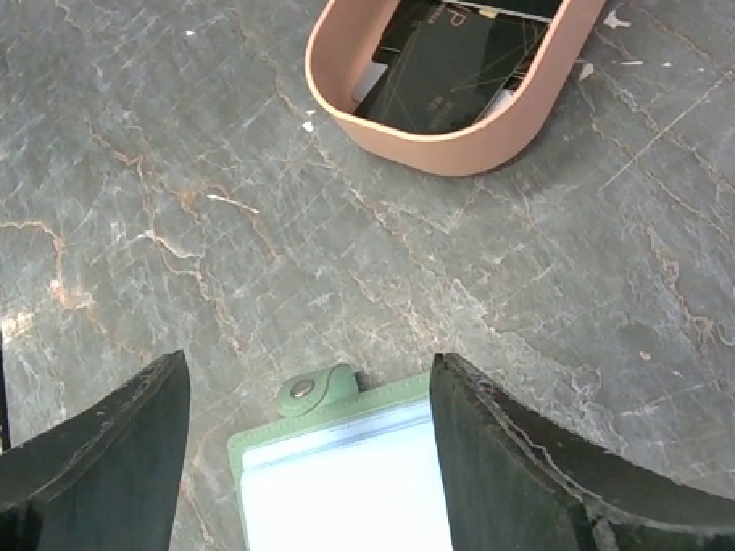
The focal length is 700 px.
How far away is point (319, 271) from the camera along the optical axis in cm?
31.7

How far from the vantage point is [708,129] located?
27.6 centimetres

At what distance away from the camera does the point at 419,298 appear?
29.5 centimetres

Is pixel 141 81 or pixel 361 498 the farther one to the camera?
pixel 141 81

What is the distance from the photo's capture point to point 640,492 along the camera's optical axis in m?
0.079

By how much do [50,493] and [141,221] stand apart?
0.308m

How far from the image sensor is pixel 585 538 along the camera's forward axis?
0.066 metres

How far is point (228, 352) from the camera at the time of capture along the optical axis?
1.052 ft

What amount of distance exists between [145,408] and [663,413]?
0.658ft

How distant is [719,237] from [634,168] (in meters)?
0.041

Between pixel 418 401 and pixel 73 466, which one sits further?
pixel 418 401

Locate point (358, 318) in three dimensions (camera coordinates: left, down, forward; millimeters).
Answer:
(4, 19, 303)

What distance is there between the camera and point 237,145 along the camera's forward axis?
357mm

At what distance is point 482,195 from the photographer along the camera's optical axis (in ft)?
0.984

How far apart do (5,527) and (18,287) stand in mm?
363

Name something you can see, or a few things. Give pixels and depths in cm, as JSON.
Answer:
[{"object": "sage-green card holder", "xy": [345, 529], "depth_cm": 26.5}]

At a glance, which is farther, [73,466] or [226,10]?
[226,10]

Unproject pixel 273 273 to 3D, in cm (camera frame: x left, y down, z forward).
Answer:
(4.5, -0.1, 32.5)
